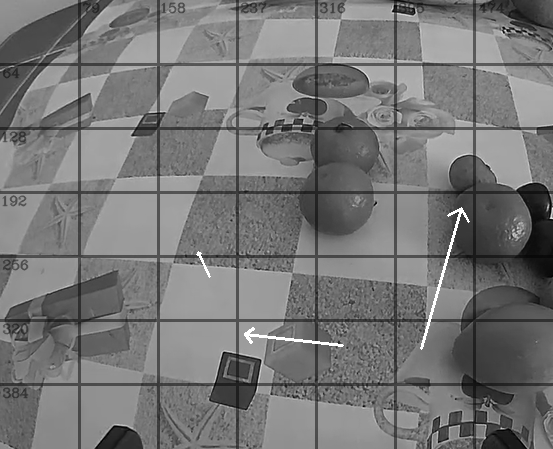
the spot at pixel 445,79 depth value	11 inches
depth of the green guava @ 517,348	5 inches
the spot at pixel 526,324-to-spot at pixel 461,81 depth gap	5 inches
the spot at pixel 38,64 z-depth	17 inches
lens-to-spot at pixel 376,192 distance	9 inches
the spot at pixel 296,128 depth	10 inches
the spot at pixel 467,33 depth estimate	12 inches
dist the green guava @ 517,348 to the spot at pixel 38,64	22 inches
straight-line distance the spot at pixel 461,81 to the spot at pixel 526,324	8 inches
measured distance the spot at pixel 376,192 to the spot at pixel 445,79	5 inches
